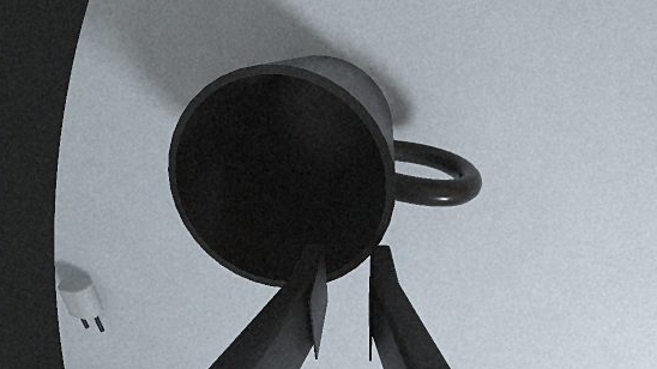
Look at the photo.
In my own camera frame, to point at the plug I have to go down.
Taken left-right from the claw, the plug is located 0.213 m to the left.
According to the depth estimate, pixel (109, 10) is 0.188 m from the camera.
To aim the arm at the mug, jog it 0.032 m to the left and 0.009 m up.
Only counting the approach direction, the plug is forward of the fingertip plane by 0.072 m.
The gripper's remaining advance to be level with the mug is 0.085 m.
